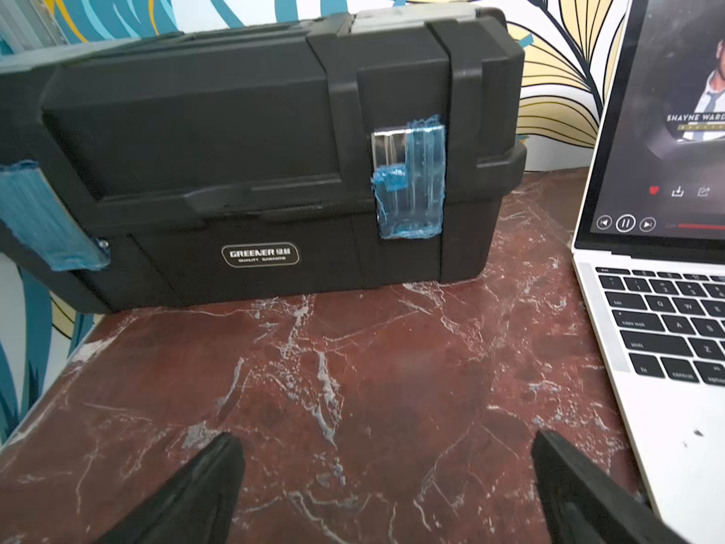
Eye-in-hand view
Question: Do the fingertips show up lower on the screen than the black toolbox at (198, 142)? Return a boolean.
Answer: True

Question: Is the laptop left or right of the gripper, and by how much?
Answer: Right: 27.3 cm

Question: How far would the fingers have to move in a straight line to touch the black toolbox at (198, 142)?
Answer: 19.3 cm

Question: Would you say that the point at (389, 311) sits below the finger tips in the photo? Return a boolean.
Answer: False

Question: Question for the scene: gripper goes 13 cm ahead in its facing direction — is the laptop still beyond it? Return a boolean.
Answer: True

